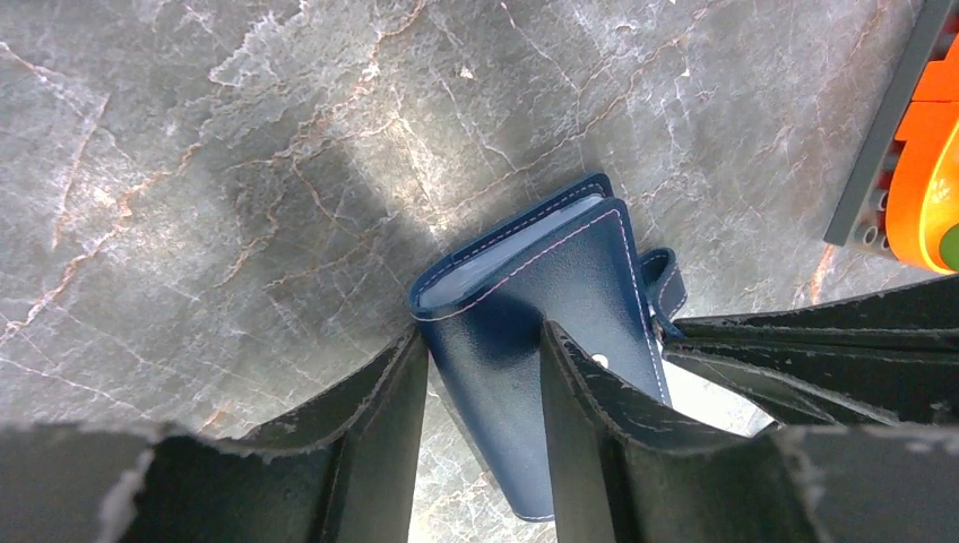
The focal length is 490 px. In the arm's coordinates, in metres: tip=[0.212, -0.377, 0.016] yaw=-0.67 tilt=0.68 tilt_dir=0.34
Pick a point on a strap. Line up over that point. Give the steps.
Strap: at (661, 276)
Where the gripper would land: (480, 334)
Offset right in the image ≈ 0.068 m
Offset up in the image ≈ 0.009 m
Image right, in the arm's axes = (cos(yaw), sin(yaw)) = (cos(-0.67), sin(-0.67)) = (0.784, -0.621)
Image up, in the arm's axes = (-sin(yaw), cos(yaw)) = (0.621, 0.784)
Move = offset right * image right + offset up * image up = 0.068 * (0.784, -0.621) + 0.009 * (0.621, 0.784) = (0.059, -0.035) m
New position = tip + move = (0.212, -0.377) + (0.059, -0.035) = (0.271, -0.412) m
Length of the move = sqrt(0.059^2 + (-0.035)^2) = 0.069 m
Lined up to begin with (within 0.02 m)? 0.069 >= 0.02, so no
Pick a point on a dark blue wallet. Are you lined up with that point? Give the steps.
Dark blue wallet: at (554, 268)
Where the gripper would land: (480, 334)
Offset right in the image ≈ 0.020 m
Offset up in the image ≈ 0.022 m
Image right, in the arm's axes = (cos(yaw), sin(yaw)) = (cos(-0.67), sin(-0.67)) = (0.784, -0.621)
Image up, in the arm's axes = (-sin(yaw), cos(yaw)) = (0.621, 0.784)
Move = offset right * image right + offset up * image up = 0.020 * (0.784, -0.621) + 0.022 * (0.621, 0.784) = (0.029, 0.005) m
New position = tip + move = (0.212, -0.377) + (0.029, 0.005) = (0.241, -0.372) m
Length of the move = sqrt(0.029^2 + 0.005^2) = 0.029 m
Lined up (within 0.02 m)? 0.029 >= 0.02, so no
